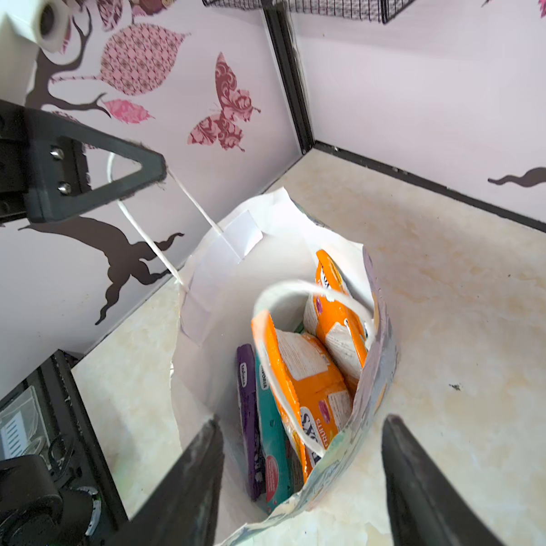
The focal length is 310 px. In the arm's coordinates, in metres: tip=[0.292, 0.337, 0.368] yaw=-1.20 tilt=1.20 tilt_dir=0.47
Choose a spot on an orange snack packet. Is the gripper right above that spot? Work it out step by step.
Orange snack packet: pixel (308, 374)
Spot straight below the gripper: (372, 516)
Error right in the image ≈ -0.029 m
Error up in the image ≈ 0.084 m
Image right, in the arm's axes = (cos(yaw), sin(yaw)) = (cos(-1.20), sin(-1.20)) = (0.362, -0.932)
Image up, in the arm's axes = (-sin(yaw), cos(yaw)) = (0.932, 0.362)
Move = error right × image right + error up × image up = -0.029 × (0.362, -0.932) + 0.084 × (0.932, 0.362) = (0.068, 0.057) m
New position = tip + move = (0.292, 0.337) + (0.068, 0.057) = (0.360, 0.394) m
Distance to move = √(0.068² + 0.057²) = 0.089 m
Lined up (within 0.02 m)? 0.089 ≥ 0.02, so no
